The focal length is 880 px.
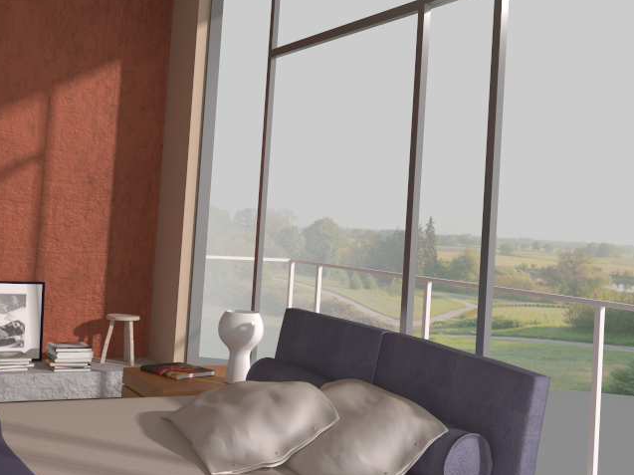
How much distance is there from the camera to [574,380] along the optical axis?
22.1 m

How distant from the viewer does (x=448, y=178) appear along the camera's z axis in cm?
2270

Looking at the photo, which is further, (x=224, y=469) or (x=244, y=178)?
(x=244, y=178)

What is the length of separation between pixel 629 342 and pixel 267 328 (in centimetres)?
922

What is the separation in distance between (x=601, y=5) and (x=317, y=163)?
8345 mm

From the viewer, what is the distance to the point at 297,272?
23476mm

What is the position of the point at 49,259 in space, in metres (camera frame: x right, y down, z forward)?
(-1.93, 0.15, 6.43)

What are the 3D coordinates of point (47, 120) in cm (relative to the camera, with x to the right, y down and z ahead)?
(-194, -84, 638)

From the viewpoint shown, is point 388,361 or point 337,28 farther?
point 337,28

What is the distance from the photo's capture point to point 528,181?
73.2 ft

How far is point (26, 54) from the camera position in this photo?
6.29 m

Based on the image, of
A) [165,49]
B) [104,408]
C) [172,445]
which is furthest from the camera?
[165,49]

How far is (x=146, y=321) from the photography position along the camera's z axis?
679cm

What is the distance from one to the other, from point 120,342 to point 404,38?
17.7 meters

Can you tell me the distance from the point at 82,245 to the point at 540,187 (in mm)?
17406

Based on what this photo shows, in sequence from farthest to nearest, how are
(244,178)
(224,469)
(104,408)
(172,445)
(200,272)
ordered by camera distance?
(244,178), (200,272), (104,408), (172,445), (224,469)

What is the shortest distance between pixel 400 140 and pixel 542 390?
20571 mm

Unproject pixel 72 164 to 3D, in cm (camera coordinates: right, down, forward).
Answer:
(-179, -53, 647)

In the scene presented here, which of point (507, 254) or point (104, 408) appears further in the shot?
point (507, 254)

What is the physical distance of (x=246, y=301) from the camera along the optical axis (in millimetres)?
23741

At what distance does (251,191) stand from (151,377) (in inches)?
769

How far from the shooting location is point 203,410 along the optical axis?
3125mm

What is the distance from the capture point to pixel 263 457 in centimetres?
281
